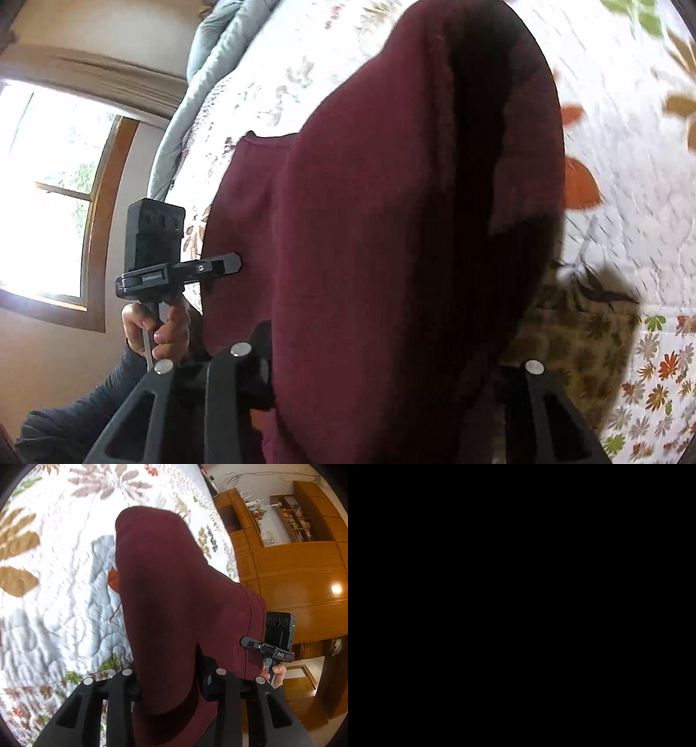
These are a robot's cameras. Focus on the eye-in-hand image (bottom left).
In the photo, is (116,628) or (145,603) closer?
(145,603)

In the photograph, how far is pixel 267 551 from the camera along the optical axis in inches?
45.75

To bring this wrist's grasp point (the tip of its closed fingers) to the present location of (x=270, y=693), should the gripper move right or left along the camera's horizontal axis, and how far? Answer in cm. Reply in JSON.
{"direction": "right", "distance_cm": 5.8}

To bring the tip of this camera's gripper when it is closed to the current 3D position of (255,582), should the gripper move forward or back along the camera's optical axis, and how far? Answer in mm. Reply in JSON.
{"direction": "forward", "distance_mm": 1173}

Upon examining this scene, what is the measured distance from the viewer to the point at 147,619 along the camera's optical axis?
8.9 cm

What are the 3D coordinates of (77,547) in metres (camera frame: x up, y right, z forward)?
(0.064, -0.096, 0.097)

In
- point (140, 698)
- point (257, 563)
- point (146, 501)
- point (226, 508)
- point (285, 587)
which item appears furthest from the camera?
point (226, 508)

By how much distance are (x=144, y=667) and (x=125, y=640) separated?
62 mm

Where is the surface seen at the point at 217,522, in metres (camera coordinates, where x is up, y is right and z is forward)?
(0.420, 0.205, 0.494)

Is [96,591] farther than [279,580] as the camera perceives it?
No

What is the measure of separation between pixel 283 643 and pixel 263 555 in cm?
149.1

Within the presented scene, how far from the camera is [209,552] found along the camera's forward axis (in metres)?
0.350

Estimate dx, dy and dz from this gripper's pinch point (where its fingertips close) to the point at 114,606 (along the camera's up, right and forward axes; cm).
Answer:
(4.1, -6.2, 0.1)

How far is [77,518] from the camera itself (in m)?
0.092

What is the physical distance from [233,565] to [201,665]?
1.981 ft

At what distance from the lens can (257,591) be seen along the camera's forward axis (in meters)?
1.293

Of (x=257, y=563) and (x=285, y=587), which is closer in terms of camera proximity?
(x=285, y=587)

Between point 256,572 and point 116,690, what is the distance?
64.88 inches

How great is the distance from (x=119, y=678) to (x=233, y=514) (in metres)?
2.288

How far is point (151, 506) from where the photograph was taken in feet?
0.605

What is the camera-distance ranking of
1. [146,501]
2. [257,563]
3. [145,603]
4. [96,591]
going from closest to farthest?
[145,603] < [96,591] < [146,501] < [257,563]

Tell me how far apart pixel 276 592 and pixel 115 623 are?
1.591 meters

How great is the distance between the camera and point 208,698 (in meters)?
0.071

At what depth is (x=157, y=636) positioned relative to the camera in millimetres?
88

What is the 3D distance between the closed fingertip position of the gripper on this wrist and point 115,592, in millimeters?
84

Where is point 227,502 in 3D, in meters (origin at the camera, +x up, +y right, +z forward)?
(1.661, 0.814, 1.395)

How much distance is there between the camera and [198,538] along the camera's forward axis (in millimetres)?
306
